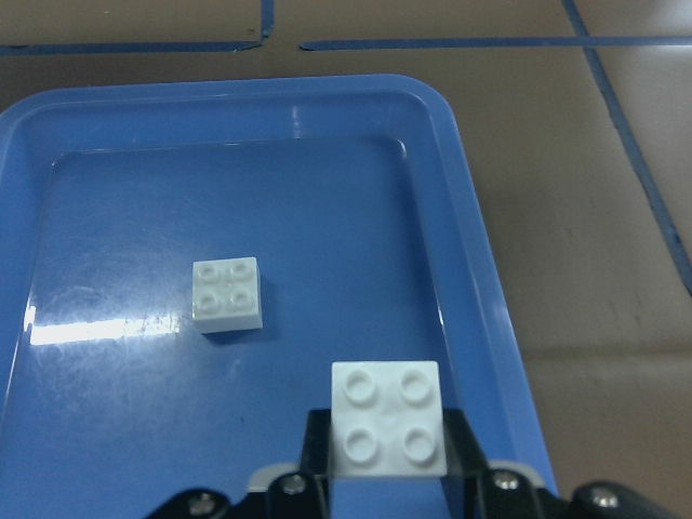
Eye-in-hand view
Please verify whether the lens is less than 70 centimetres from the spot at x=93, y=83.
yes
Give me the depth of the spot at x=158, y=260. In centimeters, please.
Close to 27.8 centimetres.
I'd like the distance from the camera to the spot at x=209, y=150. In centimeters, please.
Somewhere near 31.4 centimetres.
